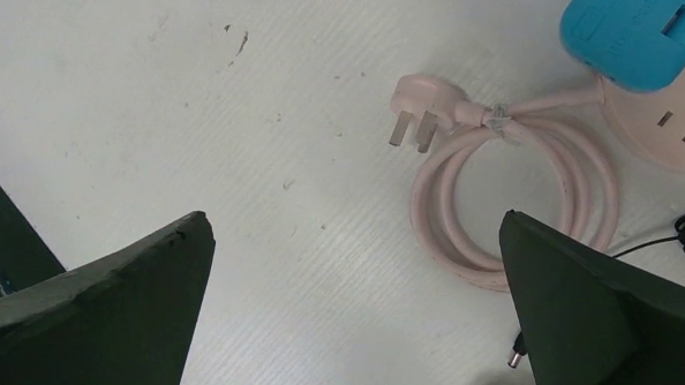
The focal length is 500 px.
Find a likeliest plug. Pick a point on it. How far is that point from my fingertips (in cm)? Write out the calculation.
Where the fingertips would meet: pixel (357, 223), depth ≈ 14.9 cm
Likeliest plug: pixel (430, 104), depth ≈ 25.7 cm
Ahead = object depth - fingertip depth = 25.7 - 14.9 = 10.8 cm
Right of the fingertips ≈ 3.7 cm
Down from the fingertips ≈ -4.8 cm
Distance = √(ahead² + right² + down²) = √(10.8² + 3.7² + (-4.8)²) = 12.4 cm
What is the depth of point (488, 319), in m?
0.289
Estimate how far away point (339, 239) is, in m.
0.314
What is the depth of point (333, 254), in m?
0.316
